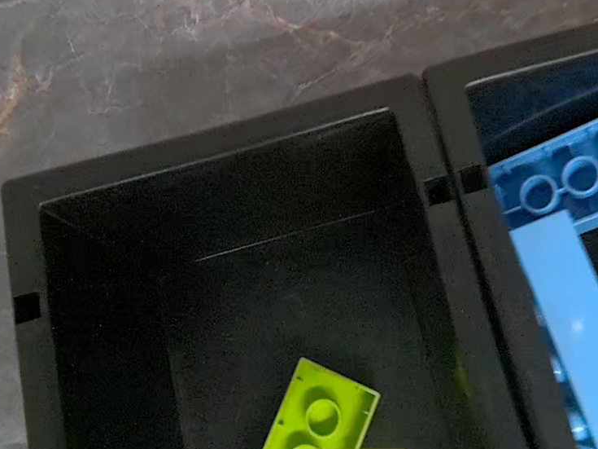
Query: From this vantage point, how far off is point [569, 306]?
(a) 14.8 cm (b) 155.4 cm (c) 32.4 cm (d) 71.0 cm
Result: (a)
Query: Determine whether point [471, 300] is positioned farther from the camera than point [374, 308].
(a) Yes (b) No
Result: (b)
Query: Depth estimate for point [255, 201], please.
(a) 5.5 cm (b) 10.2 cm (c) 34.9 cm (d) 18.8 cm
Result: (d)
Query: What's the depth to point [389, 284]?
(a) 30.6 cm (b) 21.5 cm
Result: (b)
Query: Tell me the distance between point [374, 308] and point [255, 201].
(a) 6.3 cm (b) 3.1 cm
Result: (a)
Query: Under 10 cm from the camera, point [290, 353]?
(a) Yes (b) No
Result: (b)
